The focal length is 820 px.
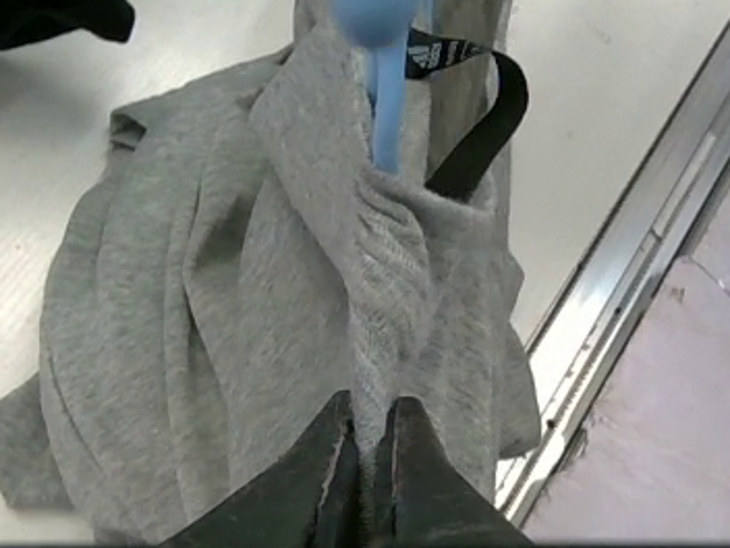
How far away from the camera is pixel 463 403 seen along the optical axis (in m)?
0.165

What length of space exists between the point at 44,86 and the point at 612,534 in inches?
14.22

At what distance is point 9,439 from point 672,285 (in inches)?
13.09

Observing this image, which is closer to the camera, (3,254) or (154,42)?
(3,254)

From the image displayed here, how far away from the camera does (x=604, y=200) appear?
0.436m

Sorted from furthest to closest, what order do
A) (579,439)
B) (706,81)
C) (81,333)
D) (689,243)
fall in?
(706,81) → (689,243) → (579,439) → (81,333)

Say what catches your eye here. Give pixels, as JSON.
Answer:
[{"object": "black neck label", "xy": [502, 123]}]

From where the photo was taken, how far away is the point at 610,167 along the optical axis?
0.442 m

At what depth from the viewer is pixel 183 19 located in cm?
44.7

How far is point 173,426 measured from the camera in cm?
32.4

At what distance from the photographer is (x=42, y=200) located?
40.9 centimetres

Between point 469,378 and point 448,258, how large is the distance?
29mm

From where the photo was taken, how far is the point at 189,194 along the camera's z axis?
37.0 centimetres

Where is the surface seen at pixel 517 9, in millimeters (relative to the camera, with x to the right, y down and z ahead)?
(87, -150, 468)

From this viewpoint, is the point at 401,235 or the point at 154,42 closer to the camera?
the point at 401,235

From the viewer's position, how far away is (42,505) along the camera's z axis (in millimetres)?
362

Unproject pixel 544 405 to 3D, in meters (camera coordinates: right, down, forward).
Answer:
(0.090, 0.066, 0.399)

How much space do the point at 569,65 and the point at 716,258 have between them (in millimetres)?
135
